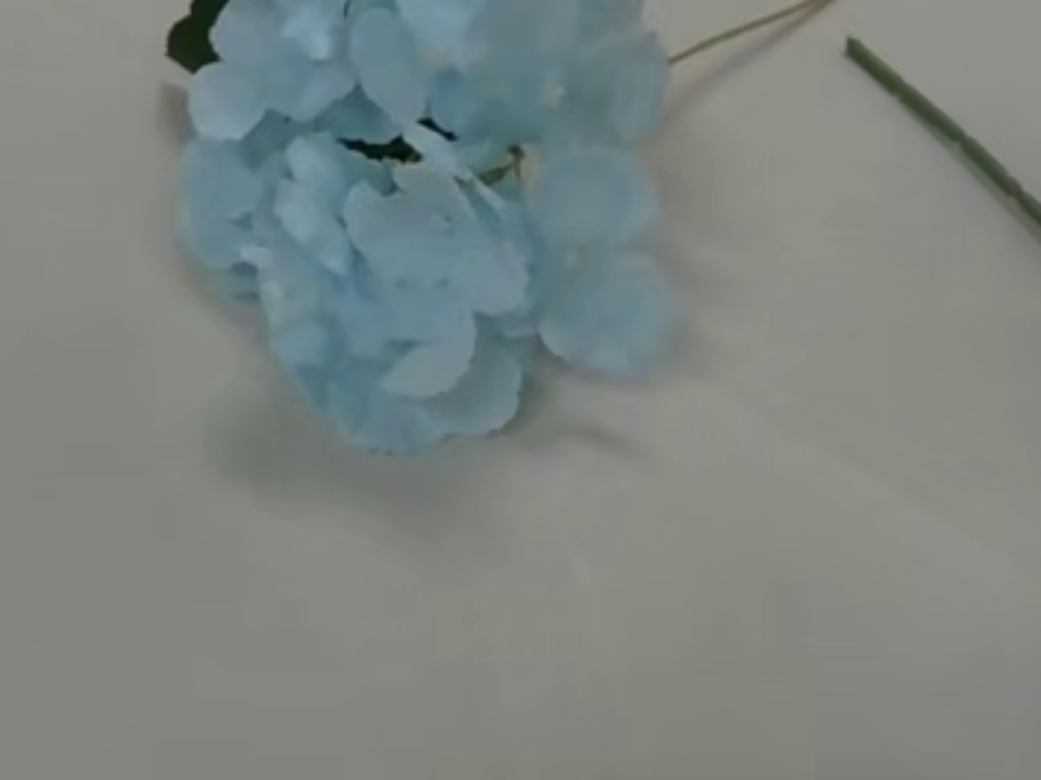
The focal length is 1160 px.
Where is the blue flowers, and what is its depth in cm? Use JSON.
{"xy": [419, 169], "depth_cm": 28.1}
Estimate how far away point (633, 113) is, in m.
0.31
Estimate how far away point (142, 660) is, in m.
0.30
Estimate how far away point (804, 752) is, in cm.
30.6
